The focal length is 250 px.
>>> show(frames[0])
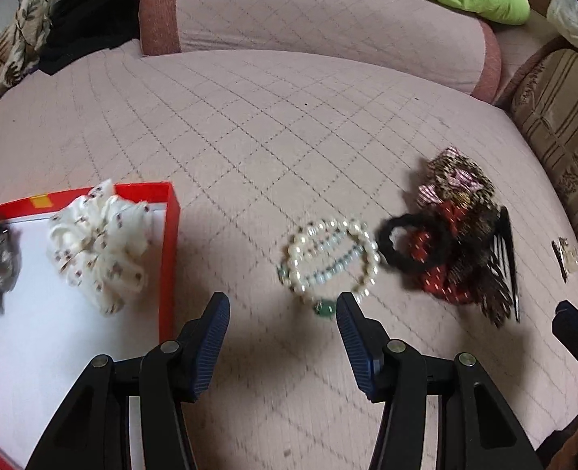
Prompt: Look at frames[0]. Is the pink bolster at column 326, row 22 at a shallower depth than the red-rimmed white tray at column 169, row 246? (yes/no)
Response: no

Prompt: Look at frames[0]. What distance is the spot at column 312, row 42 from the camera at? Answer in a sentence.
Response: The camera is separated from the spot at column 312, row 42 by 13.4 in.

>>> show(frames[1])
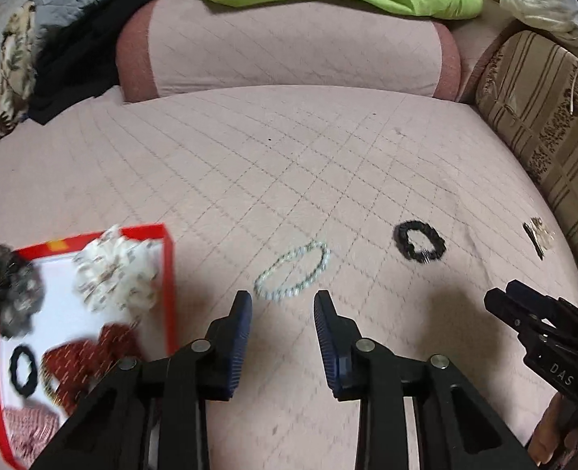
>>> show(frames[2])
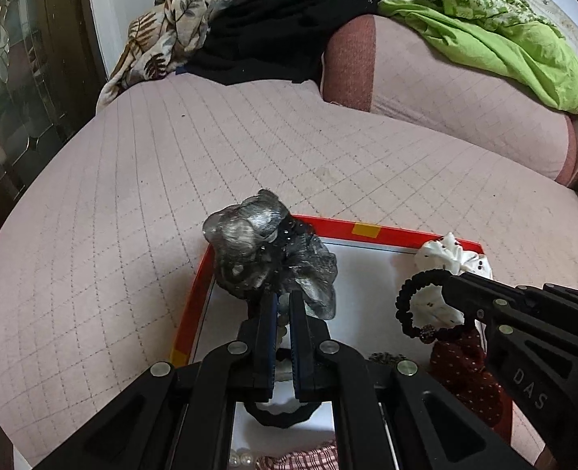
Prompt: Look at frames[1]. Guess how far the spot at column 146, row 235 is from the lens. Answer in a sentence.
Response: Measured from the camera, the spot at column 146, row 235 is 7.6 in away.

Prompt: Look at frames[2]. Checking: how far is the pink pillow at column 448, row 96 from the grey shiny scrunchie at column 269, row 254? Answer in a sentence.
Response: Taking depth into account, the pink pillow at column 448, row 96 and the grey shiny scrunchie at column 269, row 254 are 19.9 in apart.

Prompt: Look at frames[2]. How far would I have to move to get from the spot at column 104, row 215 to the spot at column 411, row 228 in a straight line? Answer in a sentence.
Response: The distance separating the spot at column 104, row 215 and the spot at column 411, row 228 is roughly 14.1 in.

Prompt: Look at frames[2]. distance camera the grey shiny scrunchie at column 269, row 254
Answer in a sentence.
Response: The depth of the grey shiny scrunchie at column 269, row 254 is 6.3 in.

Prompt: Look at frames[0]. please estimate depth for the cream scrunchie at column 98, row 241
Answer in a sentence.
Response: The cream scrunchie at column 98, row 241 has a depth from the camera of 4.5 in.

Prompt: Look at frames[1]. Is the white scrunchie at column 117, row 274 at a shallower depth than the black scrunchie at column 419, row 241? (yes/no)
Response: yes

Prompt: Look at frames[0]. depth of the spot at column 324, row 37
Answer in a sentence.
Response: The depth of the spot at column 324, row 37 is 13.0 in.

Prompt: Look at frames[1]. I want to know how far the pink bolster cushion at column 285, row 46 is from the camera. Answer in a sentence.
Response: Seen from the camera, the pink bolster cushion at column 285, row 46 lies at a depth of 14.4 in.

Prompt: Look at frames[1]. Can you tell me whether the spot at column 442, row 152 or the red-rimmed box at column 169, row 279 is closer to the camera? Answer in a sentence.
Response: Out of the spot at column 442, row 152 and the red-rimmed box at column 169, row 279, closest to the camera is the red-rimmed box at column 169, row 279.

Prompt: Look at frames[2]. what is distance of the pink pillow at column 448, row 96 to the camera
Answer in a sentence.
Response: The distance between the lens and the pink pillow at column 448, row 96 is 15.0 in.

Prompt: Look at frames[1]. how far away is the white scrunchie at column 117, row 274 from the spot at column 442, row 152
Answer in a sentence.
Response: The spot at column 442, row 152 and the white scrunchie at column 117, row 274 are 17.5 in apart.

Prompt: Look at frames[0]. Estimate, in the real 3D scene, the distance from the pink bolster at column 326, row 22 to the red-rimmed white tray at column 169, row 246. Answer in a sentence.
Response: The actual distance between the pink bolster at column 326, row 22 and the red-rimmed white tray at column 169, row 246 is close to 16.7 in.

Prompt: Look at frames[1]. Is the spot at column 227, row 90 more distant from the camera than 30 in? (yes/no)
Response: no

